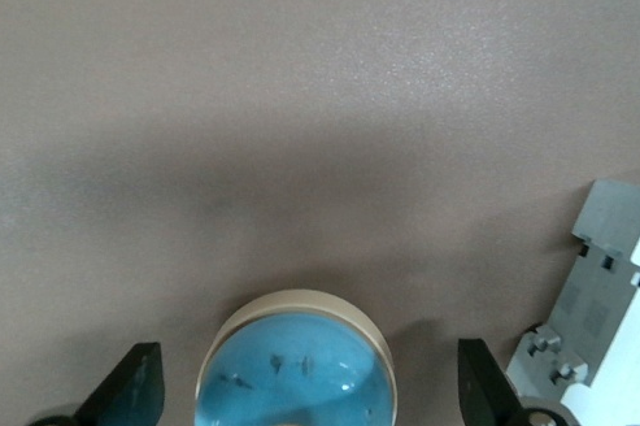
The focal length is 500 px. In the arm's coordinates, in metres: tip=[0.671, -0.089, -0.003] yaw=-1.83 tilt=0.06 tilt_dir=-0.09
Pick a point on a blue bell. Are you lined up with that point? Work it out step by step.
Blue bell: at (296, 386)
Spot straight below the gripper: (309, 349)
Offset right in the image: about -0.002 m
Offset up in the image: about 0.003 m
Image right, in the arm's axes = (cos(yaw), sin(yaw)) = (cos(-1.83), sin(-1.83)) = (-0.256, -0.967)
Image up, in the arm's axes = (-sin(yaw), cos(yaw)) = (0.967, -0.256)
Move = offset right * image right + offset up * image up = -0.002 * (-0.256, -0.967) + 0.003 * (0.967, -0.256) = (0.003, 0.001) m
Target = tip + move = (0.671, -0.089) + (0.003, 0.001) = (0.674, -0.088) m
Distance to move = sqrt(0.003^2 + 0.001^2) = 0.003 m
Lined up (within 0.02 m)? 0.003 < 0.02, so yes
